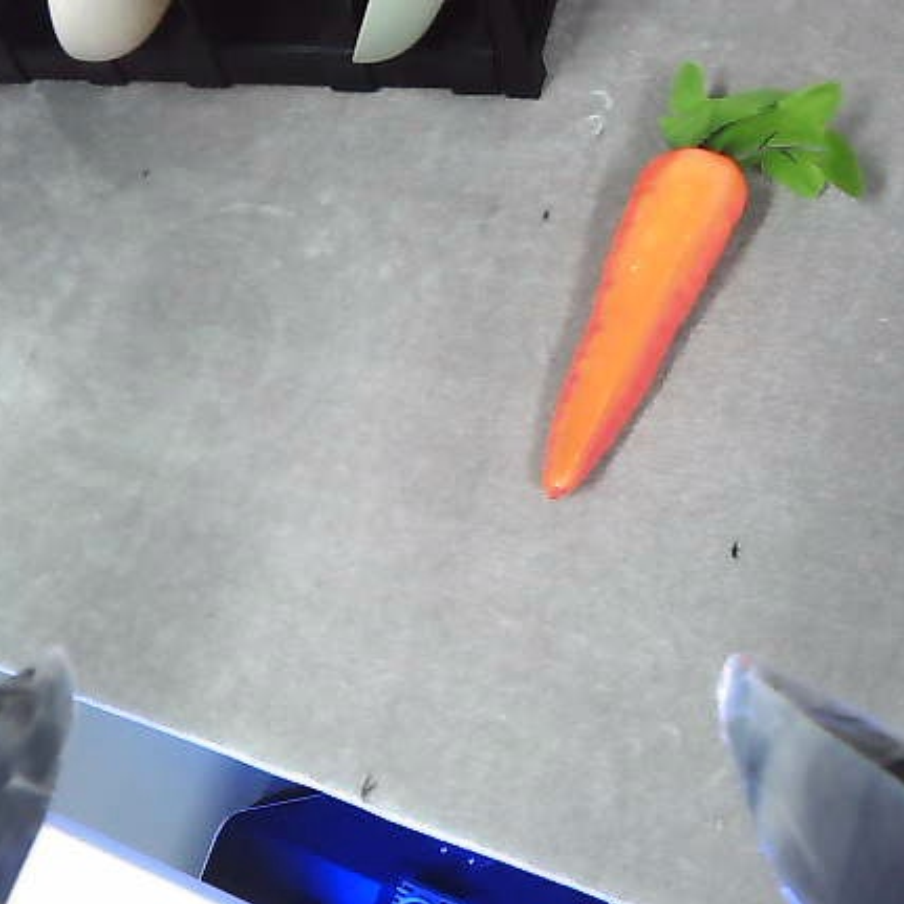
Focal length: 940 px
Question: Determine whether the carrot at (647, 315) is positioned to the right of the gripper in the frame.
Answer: yes

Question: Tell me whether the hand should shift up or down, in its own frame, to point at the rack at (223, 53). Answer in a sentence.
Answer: To aim directly at the rack at (223, 53), the end effector must shift, in its own frame, up.

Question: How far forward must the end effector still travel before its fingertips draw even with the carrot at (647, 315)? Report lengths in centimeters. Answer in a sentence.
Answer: In the pointing direction, the distance still to close between the jaws and the carrot at (647, 315) is 24 centimeters.

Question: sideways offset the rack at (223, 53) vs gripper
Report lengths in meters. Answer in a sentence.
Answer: In the left-right direction, the rack at (223, 53) is displaced from the claw by 0.09 meters left.

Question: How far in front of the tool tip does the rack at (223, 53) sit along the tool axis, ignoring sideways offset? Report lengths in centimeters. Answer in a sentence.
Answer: Measured along the approach axis, the fingertips are short of the rack at (223, 53) by 40 centimeters.

